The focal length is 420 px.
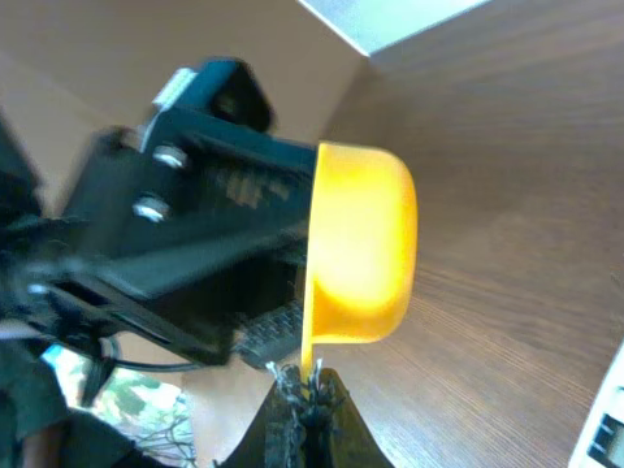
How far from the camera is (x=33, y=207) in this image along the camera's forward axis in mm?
192

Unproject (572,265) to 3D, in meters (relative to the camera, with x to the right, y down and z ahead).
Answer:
(0.189, 0.023, 0.302)

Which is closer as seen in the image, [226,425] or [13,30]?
[226,425]

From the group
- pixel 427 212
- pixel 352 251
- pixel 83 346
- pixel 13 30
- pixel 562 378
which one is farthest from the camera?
pixel 13 30

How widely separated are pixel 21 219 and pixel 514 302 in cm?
32.4

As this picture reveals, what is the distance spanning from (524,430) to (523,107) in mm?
313

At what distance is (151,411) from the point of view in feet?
8.039

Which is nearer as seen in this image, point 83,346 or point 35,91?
point 83,346

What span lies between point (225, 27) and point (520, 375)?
0.812 metres

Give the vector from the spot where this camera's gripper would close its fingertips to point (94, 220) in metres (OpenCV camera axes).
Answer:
(-0.067, -0.039, 0.034)

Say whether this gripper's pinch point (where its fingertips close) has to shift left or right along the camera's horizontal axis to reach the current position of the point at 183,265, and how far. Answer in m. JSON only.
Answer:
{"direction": "left", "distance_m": 0.037}

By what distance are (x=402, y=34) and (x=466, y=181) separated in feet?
1.558

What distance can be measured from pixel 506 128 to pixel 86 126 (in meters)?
0.715

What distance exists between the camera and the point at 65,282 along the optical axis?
0.443 feet

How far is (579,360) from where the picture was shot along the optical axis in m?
0.266

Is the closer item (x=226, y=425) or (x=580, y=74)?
(x=580, y=74)

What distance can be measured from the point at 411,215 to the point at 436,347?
0.954 ft

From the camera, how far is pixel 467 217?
0.417 meters

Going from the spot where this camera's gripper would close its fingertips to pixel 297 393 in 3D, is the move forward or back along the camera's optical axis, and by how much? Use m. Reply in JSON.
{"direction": "back", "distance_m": 0.017}

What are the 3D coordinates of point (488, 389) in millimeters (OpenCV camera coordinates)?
(130, 114, 308)

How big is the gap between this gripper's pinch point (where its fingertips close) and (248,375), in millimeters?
578

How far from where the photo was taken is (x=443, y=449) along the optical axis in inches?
12.34

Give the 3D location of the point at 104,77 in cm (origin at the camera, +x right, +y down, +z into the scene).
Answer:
(-38.3, -29.0, 77.7)

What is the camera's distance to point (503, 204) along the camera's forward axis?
0.385 meters

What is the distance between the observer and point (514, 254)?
0.349m

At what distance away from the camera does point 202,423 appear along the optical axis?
0.686 metres

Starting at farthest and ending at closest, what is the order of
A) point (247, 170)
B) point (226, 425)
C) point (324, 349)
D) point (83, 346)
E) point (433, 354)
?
point (226, 425), point (324, 349), point (433, 354), point (83, 346), point (247, 170)
